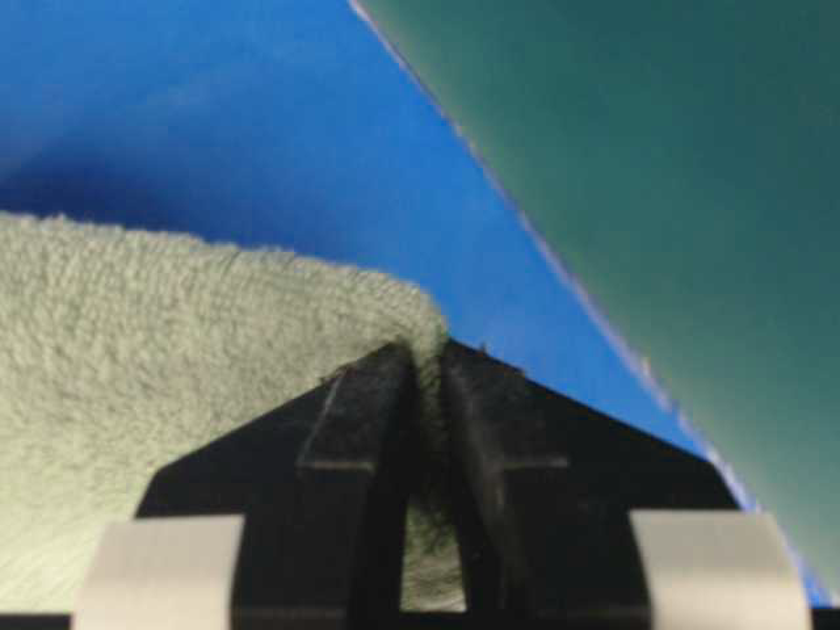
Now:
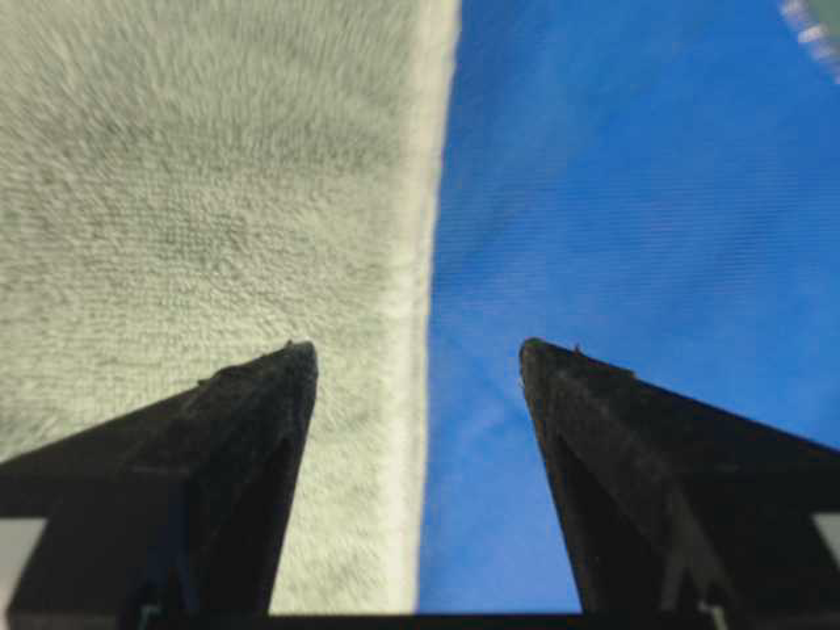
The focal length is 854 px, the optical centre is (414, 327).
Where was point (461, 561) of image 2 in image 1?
out of view
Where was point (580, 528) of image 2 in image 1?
on the gripper
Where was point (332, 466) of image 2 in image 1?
out of view
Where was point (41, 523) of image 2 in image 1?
on the gripper
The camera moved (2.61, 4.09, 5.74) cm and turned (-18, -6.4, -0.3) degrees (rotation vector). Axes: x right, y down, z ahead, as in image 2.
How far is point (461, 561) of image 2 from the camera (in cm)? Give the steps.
In image 1: out of view, so can't triangulate
Estimated depth ≈ 25.6 cm
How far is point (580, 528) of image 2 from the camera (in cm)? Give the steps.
In image 1: it moves with the camera, so can't triangulate
Estimated depth ≈ 12.6 cm
